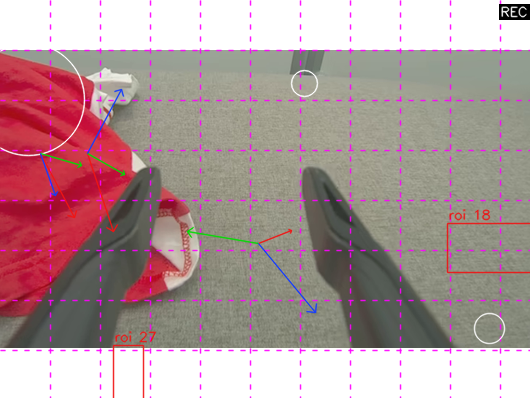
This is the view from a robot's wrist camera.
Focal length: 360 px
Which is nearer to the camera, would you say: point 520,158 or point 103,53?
point 520,158
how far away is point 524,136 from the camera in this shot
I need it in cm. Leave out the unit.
36.6
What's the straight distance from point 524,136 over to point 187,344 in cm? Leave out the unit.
36.7
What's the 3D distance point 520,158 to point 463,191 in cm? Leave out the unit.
9.3
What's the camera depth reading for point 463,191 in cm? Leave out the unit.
28.5
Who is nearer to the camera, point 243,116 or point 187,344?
point 187,344
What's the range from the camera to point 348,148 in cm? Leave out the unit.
30.6
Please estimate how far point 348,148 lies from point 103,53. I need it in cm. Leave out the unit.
57.1
